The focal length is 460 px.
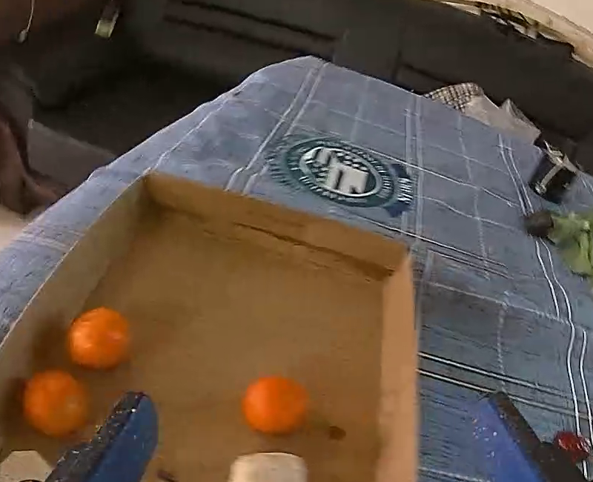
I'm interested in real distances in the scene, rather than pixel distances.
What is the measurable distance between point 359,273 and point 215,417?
15.8 cm

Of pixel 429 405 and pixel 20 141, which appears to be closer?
pixel 429 405

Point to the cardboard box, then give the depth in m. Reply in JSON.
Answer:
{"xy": [396, 440], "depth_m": 0.217}

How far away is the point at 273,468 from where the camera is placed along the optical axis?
0.185 m

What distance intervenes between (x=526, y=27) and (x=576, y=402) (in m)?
1.390

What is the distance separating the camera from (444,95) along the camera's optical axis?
3.756 feet

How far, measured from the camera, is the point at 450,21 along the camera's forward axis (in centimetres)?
122.5

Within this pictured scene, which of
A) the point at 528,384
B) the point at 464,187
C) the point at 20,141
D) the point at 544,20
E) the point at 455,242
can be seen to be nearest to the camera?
the point at 528,384

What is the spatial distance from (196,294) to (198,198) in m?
0.075

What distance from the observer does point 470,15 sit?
123.9 cm

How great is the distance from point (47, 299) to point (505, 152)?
0.632 metres

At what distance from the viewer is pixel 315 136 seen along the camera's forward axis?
0.508 m

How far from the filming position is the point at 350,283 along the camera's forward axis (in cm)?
33.1

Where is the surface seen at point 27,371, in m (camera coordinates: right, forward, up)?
(-0.143, 0.203, -0.066)

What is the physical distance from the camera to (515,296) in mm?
337

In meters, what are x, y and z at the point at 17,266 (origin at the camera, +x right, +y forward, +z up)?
(-0.186, 0.264, -0.014)

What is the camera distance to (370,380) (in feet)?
0.882
